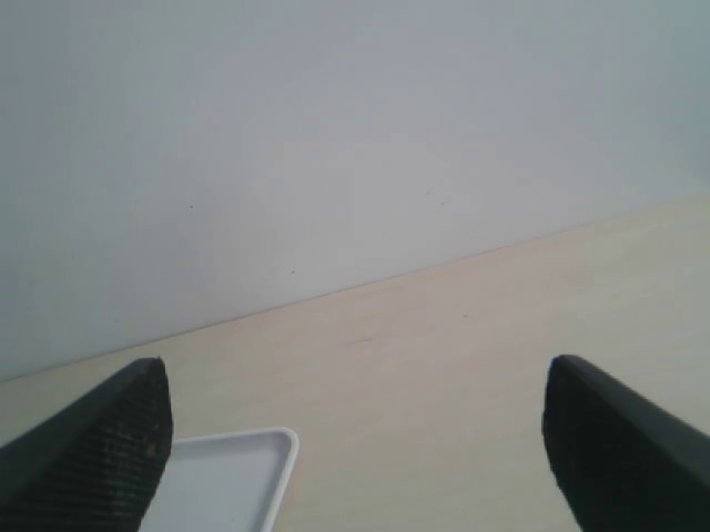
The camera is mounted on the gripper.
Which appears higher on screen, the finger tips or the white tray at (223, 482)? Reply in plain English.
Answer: In the photo, the finger tips appear higher than the white tray at (223, 482).
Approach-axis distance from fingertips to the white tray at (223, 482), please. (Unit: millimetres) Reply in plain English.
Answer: Measured along the approach axis, the fingertips are short of the white tray at (223, 482) by 254 millimetres.
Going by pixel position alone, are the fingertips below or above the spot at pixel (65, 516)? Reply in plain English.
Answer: In the camera image, the fingertips are above the spot at pixel (65, 516).
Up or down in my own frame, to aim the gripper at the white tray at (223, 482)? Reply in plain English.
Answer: To aim directly at the white tray at (223, 482), the end effector must shift, in its own frame, down.
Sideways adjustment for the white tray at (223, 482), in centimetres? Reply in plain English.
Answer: The left/right gap between the gripper fingers and the white tray at (223, 482) measures 10.4 centimetres to the left.
